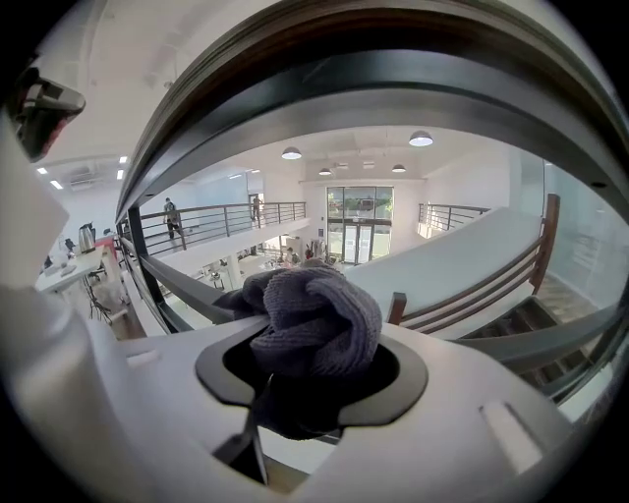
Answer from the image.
Report the depth value at point x=320, y=252. Answer in centimeters. Use a full sentence. Answer: The camera is separated from point x=320, y=252 by 781 centimetres.
Please compare point x=328, y=248 and point x=405, y=217 and say which is nearer to the camera. Use a full sentence. Answer: Out of point x=328, y=248 and point x=405, y=217, closest to the camera is point x=405, y=217.
For my depth test, please say which of point x=418, y=196 and point x=433, y=262 is the farther object. Use a full sentence. Answer: Of the pair point x=418, y=196 and point x=433, y=262, the one farther out is point x=418, y=196.
Where along the depth axis is point x=396, y=322, counting from the camera (centimeters)? Use a full sentence. Answer: Point x=396, y=322 has a depth from the camera of 141 centimetres.
Report the point-to-point distance between point x=405, y=217 and point x=328, y=248. Answer in centimeters. Use a full sentence. Answer: Point x=405, y=217 and point x=328, y=248 are 407 centimetres apart.
Compute the depth of point x=335, y=137 in camera coordinates. Answer in centimeters. Use a full sentence. Answer: In camera coordinates, point x=335, y=137 has a depth of 441 centimetres.
Can you measure point x=418, y=196 to point x=335, y=137 (centimeters)? Use a full sentence. Answer: Going straight from point x=418, y=196 to point x=335, y=137 covers 427 centimetres.
